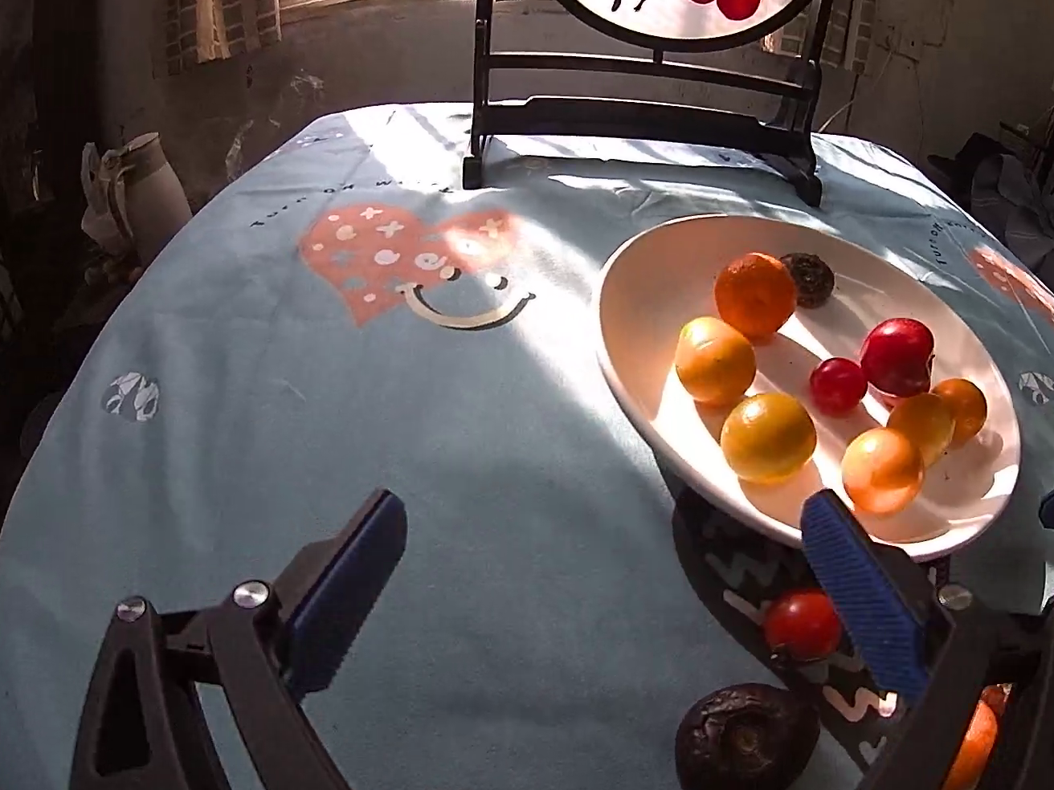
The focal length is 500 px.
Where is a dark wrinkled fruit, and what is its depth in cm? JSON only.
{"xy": [746, 739], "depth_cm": 11.1}
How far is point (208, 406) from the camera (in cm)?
19.1
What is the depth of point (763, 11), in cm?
37.7
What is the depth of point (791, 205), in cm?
45.8
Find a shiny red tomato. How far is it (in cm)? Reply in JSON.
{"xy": [800, 623], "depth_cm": 14.1}
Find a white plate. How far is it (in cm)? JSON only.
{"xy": [657, 283], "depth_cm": 28.7}
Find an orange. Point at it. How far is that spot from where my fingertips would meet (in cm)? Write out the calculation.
Where the fingertips would meet: pixel (601, 481), depth: about 13.1 cm
Orange: pixel (755, 293), depth: about 25.2 cm
Ahead = object depth - fingertip depth = 25.2 - 13.1 = 12.1 cm
Right of the fingertips: about 8.1 cm
Down from the fingertips: about -6.6 cm
Total distance = sqrt(ahead^2 + right^2 + down^2) = sqrt(12.1^2 + 8.1^2 + (-6.6)^2) = 16.0 cm
